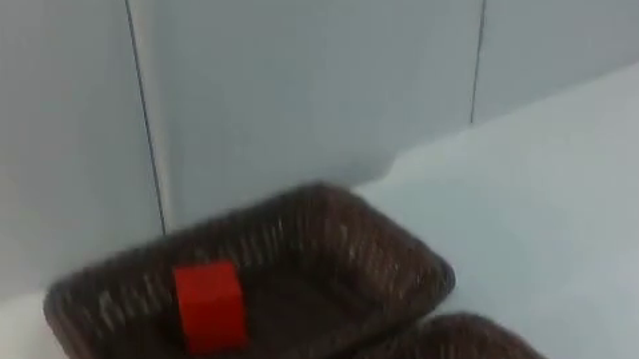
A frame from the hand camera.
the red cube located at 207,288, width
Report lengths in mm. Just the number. 47
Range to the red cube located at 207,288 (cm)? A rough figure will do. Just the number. 64
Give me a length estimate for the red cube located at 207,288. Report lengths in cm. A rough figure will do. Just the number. 7
